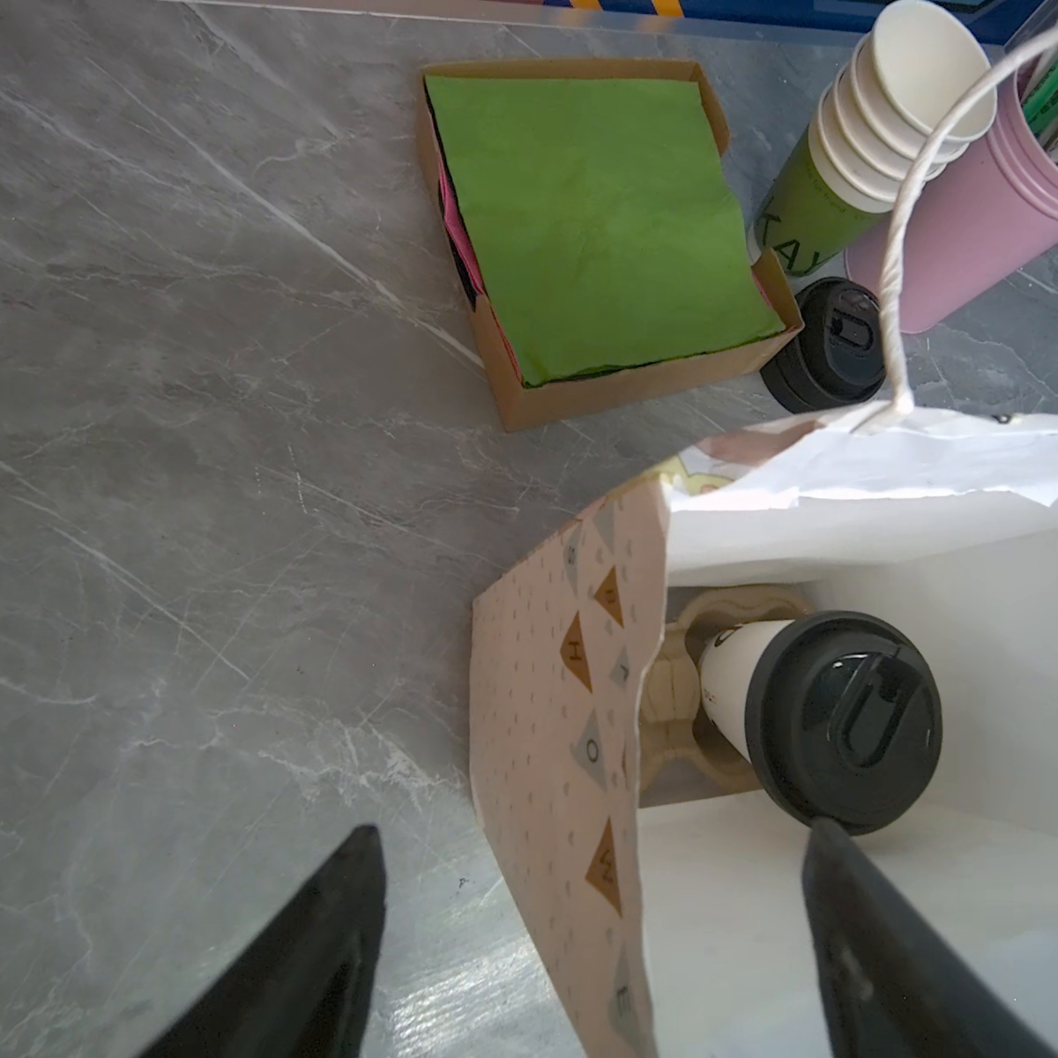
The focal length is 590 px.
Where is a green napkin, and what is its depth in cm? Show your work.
Pixel: (598, 207)
Edges: (561, 80), (652, 362)
Size in the image = √((652 - 561)² + (362 - 80)²) = 296 px
Physical size ≈ 19.4 cm
Depth = focal length × physical size / size in the image = 590 × 19.4 / 296 = 38.7 cm
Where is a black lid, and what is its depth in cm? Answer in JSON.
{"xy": [827, 368], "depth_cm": 41.6}
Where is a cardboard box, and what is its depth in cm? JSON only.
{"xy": [569, 398], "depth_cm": 36.7}
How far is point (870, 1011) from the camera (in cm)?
7.9
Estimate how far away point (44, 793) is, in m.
0.28
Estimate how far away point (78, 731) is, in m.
0.28
